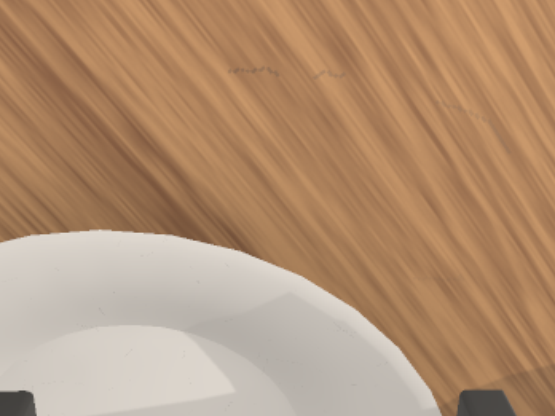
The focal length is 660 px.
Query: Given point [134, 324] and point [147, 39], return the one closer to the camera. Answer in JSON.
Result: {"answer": "point [147, 39]"}
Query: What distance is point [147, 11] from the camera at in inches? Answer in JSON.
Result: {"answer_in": 4.6}
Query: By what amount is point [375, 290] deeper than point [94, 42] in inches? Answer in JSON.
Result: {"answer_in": 1.0}
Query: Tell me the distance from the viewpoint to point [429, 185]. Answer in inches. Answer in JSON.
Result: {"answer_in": 5.3}
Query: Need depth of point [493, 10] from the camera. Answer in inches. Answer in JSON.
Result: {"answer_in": 4.7}
